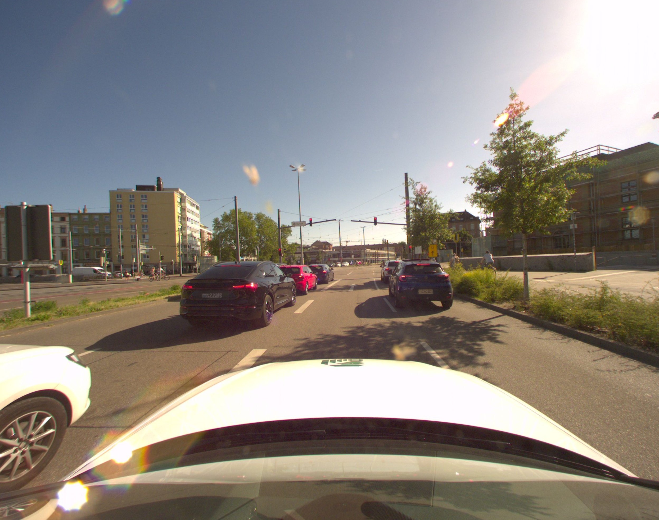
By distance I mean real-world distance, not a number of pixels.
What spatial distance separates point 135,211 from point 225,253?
24.6m

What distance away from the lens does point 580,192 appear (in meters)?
31.6

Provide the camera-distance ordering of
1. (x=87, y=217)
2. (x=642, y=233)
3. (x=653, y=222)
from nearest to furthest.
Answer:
(x=653, y=222) → (x=642, y=233) → (x=87, y=217)

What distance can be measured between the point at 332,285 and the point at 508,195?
1099cm

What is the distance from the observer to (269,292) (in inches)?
270

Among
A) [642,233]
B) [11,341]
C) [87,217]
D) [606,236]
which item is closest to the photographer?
[11,341]

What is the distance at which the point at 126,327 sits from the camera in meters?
6.45

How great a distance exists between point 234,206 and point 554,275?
23389mm

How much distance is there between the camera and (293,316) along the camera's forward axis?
737 centimetres

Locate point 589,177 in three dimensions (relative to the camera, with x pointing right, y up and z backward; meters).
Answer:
(6.73, 2.10, -6.38)

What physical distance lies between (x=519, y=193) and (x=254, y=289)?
7.96 meters

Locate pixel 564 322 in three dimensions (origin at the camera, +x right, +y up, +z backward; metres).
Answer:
(5.21, -1.36, -5.48)

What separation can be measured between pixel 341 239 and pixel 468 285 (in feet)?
216

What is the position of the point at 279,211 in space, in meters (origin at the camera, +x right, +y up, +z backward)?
(-5.30, 5.09, -27.57)

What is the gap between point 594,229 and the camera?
30597 mm

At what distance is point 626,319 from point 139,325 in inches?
403

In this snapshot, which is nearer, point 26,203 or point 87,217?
point 26,203

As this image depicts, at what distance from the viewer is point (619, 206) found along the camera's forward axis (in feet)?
94.3

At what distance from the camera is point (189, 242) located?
79458mm

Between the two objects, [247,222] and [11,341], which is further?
[247,222]

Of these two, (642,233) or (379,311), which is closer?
(379,311)

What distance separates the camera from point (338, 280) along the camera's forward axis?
21.4m

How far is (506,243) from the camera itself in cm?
3476
